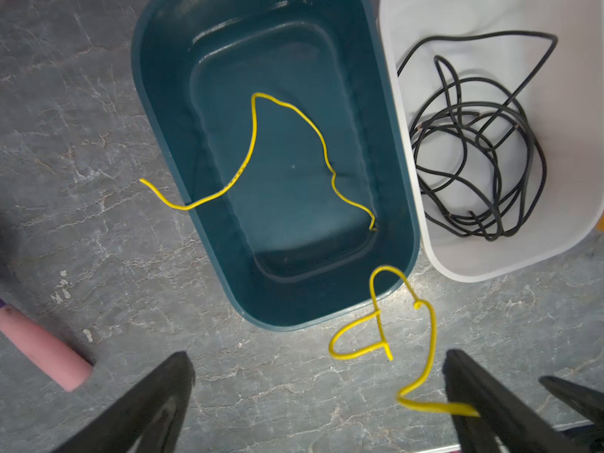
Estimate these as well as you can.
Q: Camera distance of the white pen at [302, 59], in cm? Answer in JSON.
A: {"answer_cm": null}
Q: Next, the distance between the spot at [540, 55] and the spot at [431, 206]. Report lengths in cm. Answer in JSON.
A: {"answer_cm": 14.5}
